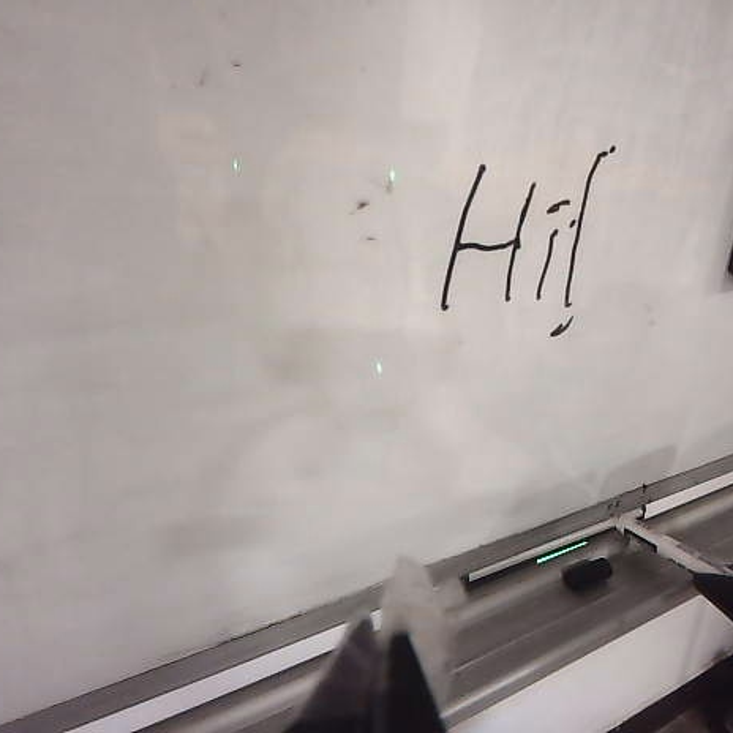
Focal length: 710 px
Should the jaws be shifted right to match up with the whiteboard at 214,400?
no

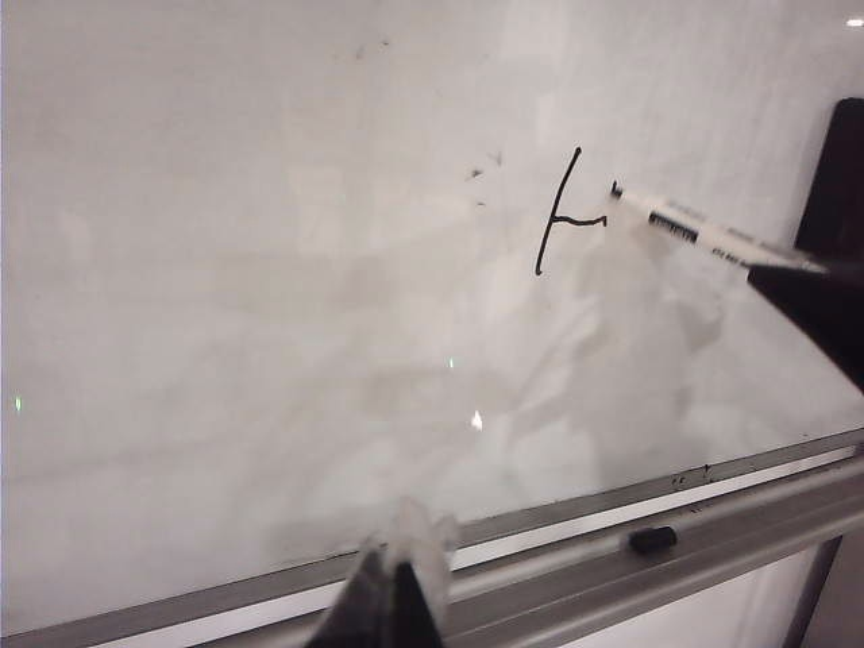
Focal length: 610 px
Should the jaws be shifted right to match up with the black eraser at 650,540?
yes

